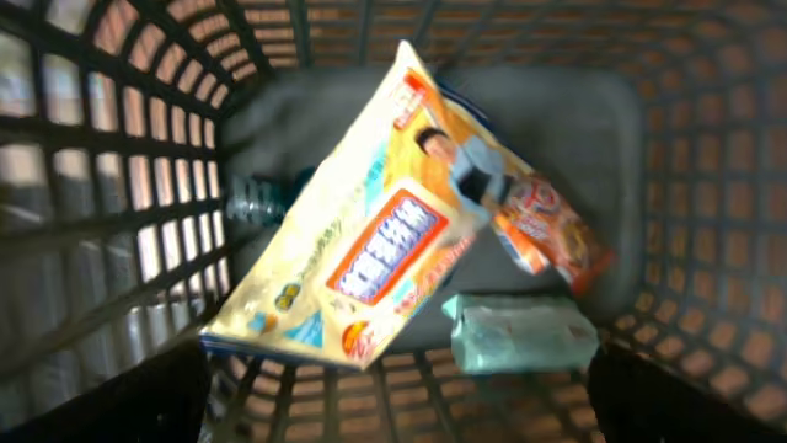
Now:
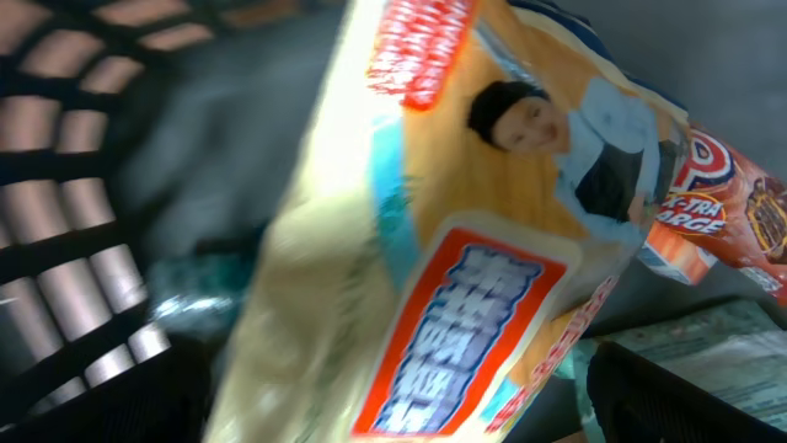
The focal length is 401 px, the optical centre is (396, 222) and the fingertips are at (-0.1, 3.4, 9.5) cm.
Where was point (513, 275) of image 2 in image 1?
[423, 219]
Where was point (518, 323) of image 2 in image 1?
[421, 247]
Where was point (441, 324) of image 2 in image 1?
[383, 237]
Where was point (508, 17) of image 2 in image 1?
[440, 102]
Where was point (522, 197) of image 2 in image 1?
[432, 179]
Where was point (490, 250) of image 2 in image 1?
[414, 202]
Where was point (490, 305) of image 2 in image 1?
[409, 233]
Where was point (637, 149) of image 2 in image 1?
[489, 172]
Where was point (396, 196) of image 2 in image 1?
[379, 162]
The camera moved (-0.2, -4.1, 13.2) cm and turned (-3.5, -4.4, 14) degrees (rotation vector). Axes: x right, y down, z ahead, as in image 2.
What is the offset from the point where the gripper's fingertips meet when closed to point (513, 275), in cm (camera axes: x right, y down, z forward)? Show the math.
Same point in image 1: (423, 219)
Lens distortion: small
Corrected for the turn = (423, 219) rotated by (3.5, 4.4, -14) degrees = (449, 184)
Parallax in y = 184 − 275 = -91 px
Pixels from centre = 184 − 222 = -38 px
Depth = (focal length × move down − pixels from centre × move ahead) ÷ parallax = (401 × (-4.1) − (-38) × 13.2) ÷ (-91) = (-1644.1 − (-501.6)) ÷ (-91) = -1142.5 ÷ (-91) = 12.6 cm
Right of the camera = (x − centre x) × depth ÷ focal length = (513 − 396) × 12.6 ÷ 401 = 3.7 cm
Down from the camera = (y − centre y) × depth ÷ focal length = (275 − 222) × 12.6 ÷ 401 = 1.7 cm
Offset = (right, down, depth) − fingertips = (3.7, 1.7, 12.6) − (-0.1, 3.4, 9.5) = (3.8, -1.7, 3.1) cm
Between the fingers? no
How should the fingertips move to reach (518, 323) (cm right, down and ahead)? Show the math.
Same point in image 1: (421, 247)
Lens distortion: small
Corrected for the turn = (421, 247) rotated by (3.5, 4.4, -14) degrees = (454, 212)
Parallax in y = 212 − 323 = -111 px
Pixels from centre = 212 − 222 = -10 px
Depth = (focal length × move down − pixels from centre × move ahead) ÷ parallax = (401 × (-4.1) − (-10) × 13.2) ÷ (-111) = (-1644.1 − (-132)) ÷ (-111) = -1512.1 ÷ (-111) = 13.6 cm
Right of the camera = (x − centre x) × depth ÷ focal length = (518 − 396) × 13.6 ÷ 401 = 4.1 cm
Down from the camera = (y − centre y) × depth ÷ focal length = (323 − 222) × 13.6 ÷ 401 = 3.4 cm
Offset = (right, down, depth) − fingertips = (4.1, 3.4, 13.6) − (-0.1, 3.4, 9.5) = (4.2, 0.0, 4.1) cm
Between the fingers? no
